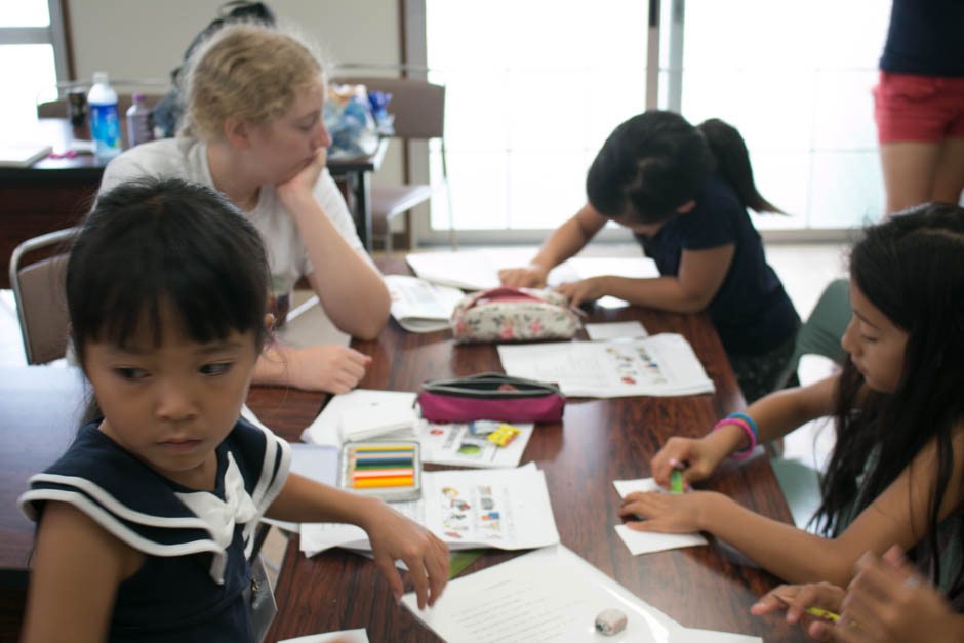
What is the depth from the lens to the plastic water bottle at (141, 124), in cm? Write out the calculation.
Edge pixels: (135, 94), (140, 144)
Actual span across the view ≈ 16.7 cm
Span in pixels = √((140 - 135)² + (144 - 94)²) = 50 px
Focal length ≈ 930 px
Depth = focal length · actual span / span in pixels = 930 · 16.7 / 50 = 310.6 cm
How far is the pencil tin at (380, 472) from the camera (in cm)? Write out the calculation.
Edge pixels: (339, 471), (421, 471)
Actual span across the view ≈ 12.0 cm
Span in pixels = 421 - 339 = 82 px
Depth = focal length · actual span / span in pixels = 930 · 12.0 / 82 = 136.1 cm
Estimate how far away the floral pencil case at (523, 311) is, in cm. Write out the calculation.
Edge pixels: (452, 314), (580, 315)
Actual span across the view ≈ 25.7 cm
Span in pixels = √((580 - 452)² + (315 - 314)²) = 128 px
Depth = focal length · actual span / span in pixels = 930 · 25.7 / 128 = 186.7 cm
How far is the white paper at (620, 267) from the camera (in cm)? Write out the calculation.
Edge pixels: (573, 267), (655, 266)
Actual span across the view ≈ 21.5 cm
Span in pixels = √((655 - 573)² + (267 - 266)²) = 82 px
Depth = focal length · actual span / span in pixels = 930 · 21.5 / 82 = 243.8 cm
